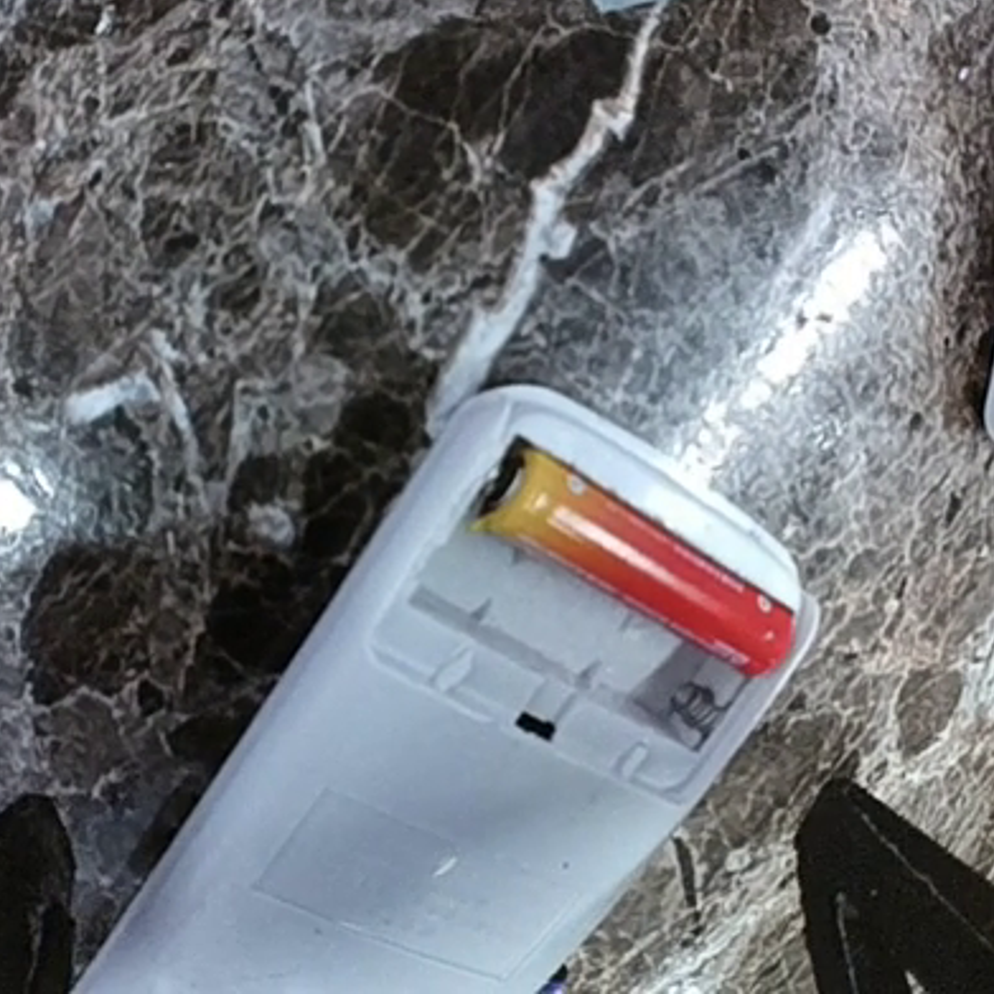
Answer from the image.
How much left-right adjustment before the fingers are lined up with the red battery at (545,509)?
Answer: 1.1 centimeters right.
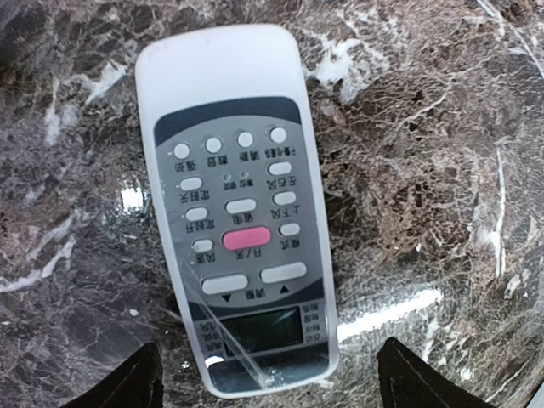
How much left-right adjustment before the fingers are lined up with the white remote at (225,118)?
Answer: 1.4 centimeters left.
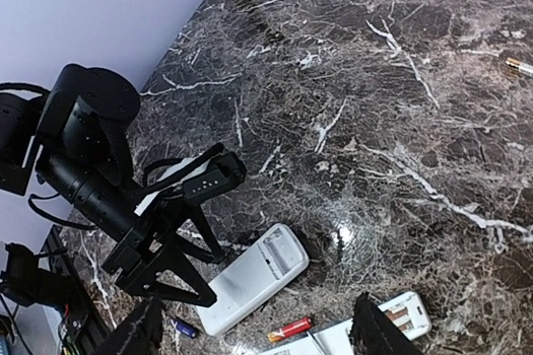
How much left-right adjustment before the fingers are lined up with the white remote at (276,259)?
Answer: 1.8 centimeters right.
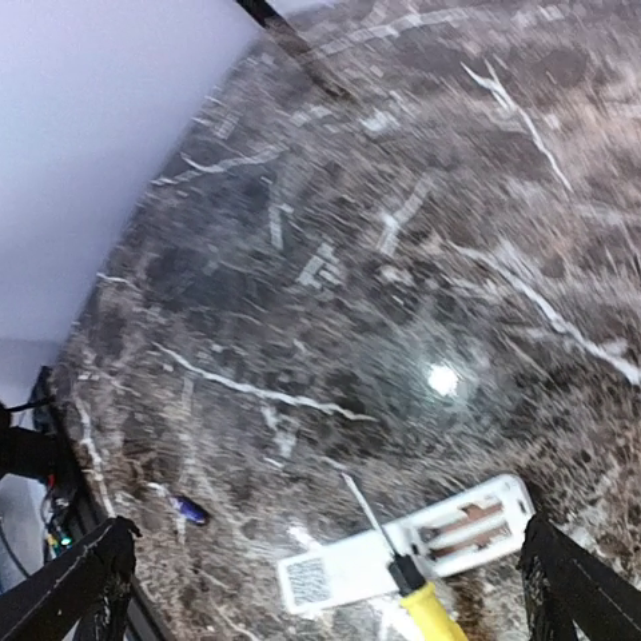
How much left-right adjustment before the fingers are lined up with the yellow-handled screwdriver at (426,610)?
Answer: 4.6 centimeters right.
